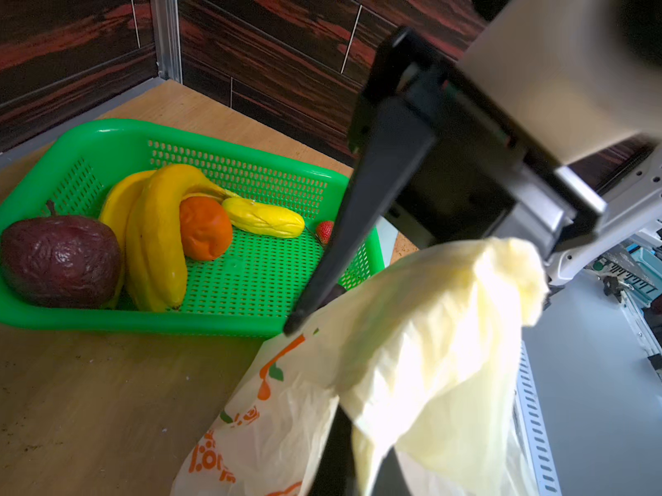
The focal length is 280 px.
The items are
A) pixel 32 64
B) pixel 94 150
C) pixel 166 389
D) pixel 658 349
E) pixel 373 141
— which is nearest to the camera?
pixel 373 141

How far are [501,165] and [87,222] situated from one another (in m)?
0.317

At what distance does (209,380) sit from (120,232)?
17.7cm

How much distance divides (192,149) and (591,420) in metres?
0.741

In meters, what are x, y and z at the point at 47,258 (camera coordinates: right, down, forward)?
(-0.217, 0.008, 0.237)

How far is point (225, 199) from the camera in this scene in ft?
1.337

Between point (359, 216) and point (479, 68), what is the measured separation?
0.061 meters

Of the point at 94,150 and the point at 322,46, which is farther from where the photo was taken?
the point at 322,46

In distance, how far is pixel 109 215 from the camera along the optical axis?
12.70 inches

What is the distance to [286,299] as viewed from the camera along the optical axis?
1.299 feet

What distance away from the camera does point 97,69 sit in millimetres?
511

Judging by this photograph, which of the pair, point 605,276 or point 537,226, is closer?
point 537,226

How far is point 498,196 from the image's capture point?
0.088 m

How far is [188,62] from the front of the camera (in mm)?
645

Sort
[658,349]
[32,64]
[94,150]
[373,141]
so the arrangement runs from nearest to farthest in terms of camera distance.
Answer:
1. [373,141]
2. [94,150]
3. [32,64]
4. [658,349]

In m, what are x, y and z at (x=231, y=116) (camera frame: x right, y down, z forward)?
(-0.206, -0.261, 0.619)

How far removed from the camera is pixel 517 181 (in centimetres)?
8.7

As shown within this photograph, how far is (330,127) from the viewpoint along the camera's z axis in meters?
0.650

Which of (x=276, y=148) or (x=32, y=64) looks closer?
(x=32, y=64)

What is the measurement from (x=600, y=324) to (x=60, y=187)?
0.967 m

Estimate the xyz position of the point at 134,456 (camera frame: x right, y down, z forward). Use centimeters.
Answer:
(-17.8, 17.8, 26.9)

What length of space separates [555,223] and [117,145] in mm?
451

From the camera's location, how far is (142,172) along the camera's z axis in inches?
14.64
